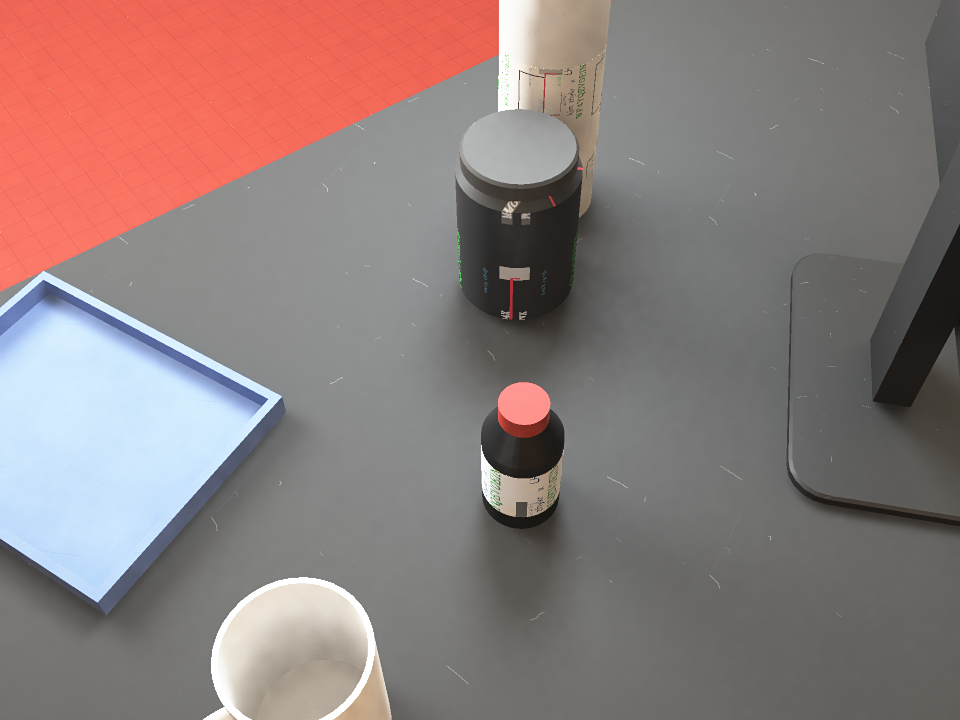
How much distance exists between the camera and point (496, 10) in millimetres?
2194

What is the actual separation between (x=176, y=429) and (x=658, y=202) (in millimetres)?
415

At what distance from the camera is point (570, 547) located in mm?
647

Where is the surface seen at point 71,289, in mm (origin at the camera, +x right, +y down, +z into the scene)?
(-301, -52, 763)

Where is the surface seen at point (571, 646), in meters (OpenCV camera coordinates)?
(0.054, 0.168, 0.608)

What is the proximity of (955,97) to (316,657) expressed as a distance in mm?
560

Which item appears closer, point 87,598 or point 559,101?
point 87,598

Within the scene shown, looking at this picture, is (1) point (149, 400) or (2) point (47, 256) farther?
(2) point (47, 256)

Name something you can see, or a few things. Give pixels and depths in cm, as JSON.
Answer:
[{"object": "bottle", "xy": [522, 457], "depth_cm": 59.8}, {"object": "jar", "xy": [517, 212], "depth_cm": 67.1}]

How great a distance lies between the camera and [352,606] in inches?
20.34

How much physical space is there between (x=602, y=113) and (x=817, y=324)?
0.286 m

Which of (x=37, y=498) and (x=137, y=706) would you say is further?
(x=37, y=498)

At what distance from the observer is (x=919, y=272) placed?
0.635 m

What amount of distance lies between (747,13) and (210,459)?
2.198 ft

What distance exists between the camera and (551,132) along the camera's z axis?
27.15 inches

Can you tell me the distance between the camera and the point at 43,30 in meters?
2.168

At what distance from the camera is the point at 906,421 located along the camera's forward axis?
0.691 meters

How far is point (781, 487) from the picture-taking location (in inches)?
26.48
